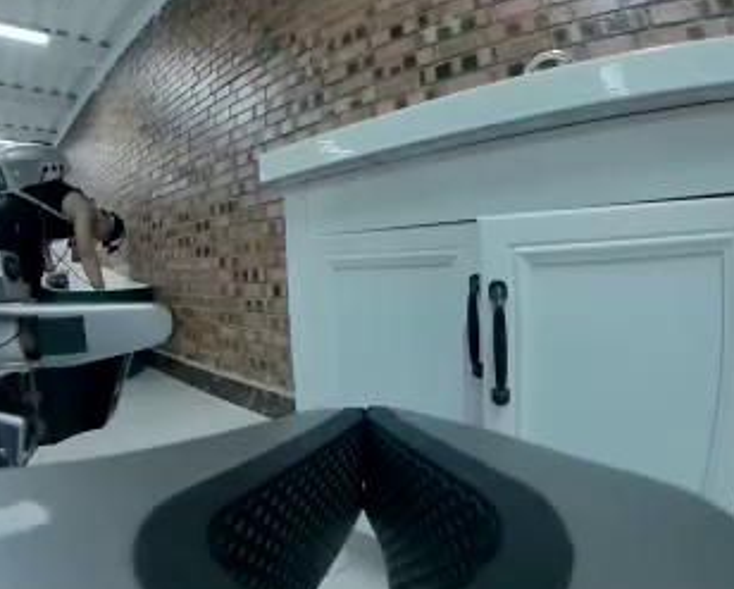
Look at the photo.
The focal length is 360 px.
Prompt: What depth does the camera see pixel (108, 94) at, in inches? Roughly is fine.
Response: 100

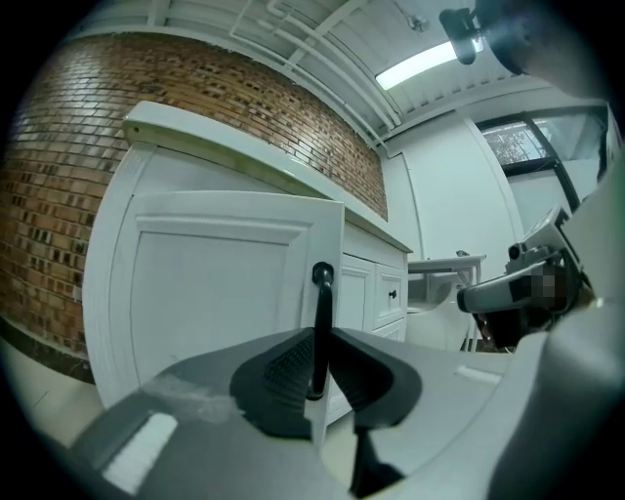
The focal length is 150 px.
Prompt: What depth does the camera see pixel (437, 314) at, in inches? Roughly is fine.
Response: 28

